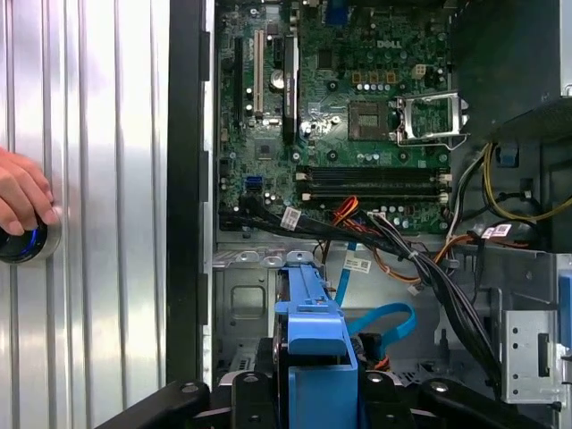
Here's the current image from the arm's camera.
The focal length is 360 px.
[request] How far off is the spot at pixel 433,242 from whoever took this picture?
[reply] 382 millimetres
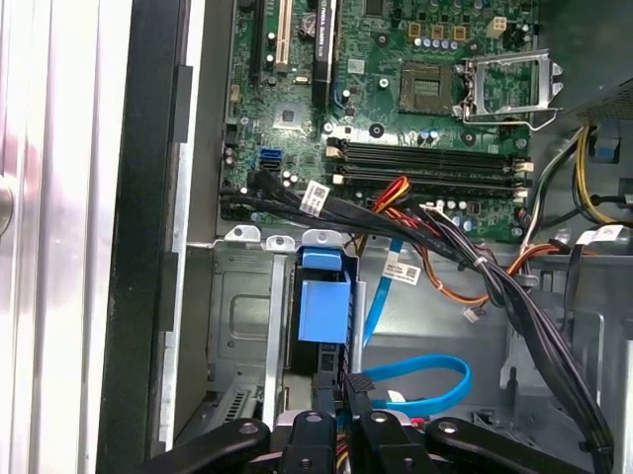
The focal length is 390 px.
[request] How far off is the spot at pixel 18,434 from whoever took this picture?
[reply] 323 millimetres
